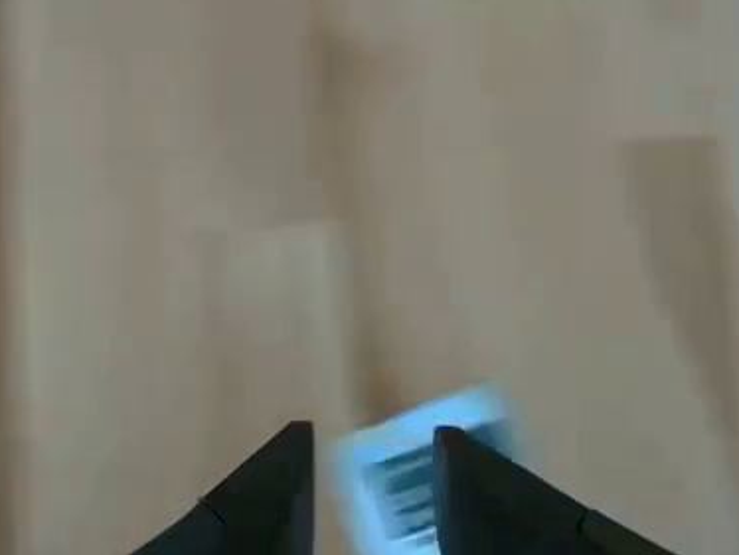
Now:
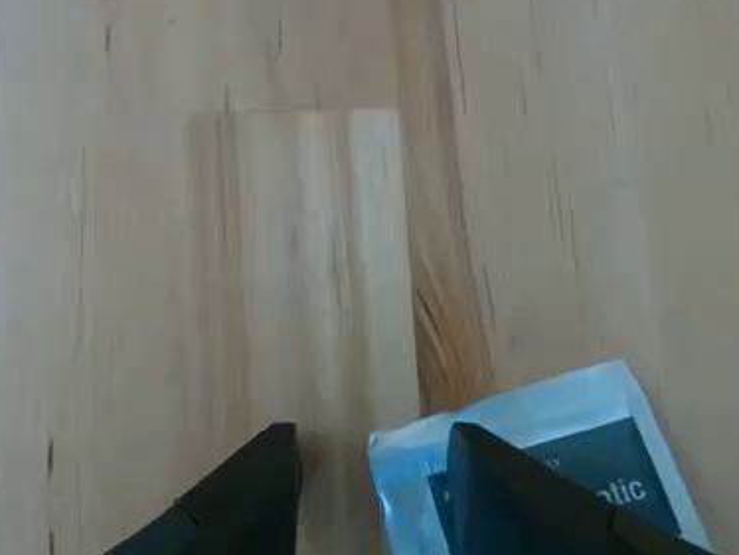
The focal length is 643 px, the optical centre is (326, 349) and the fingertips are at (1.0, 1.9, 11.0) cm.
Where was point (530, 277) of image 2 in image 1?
[425, 337]
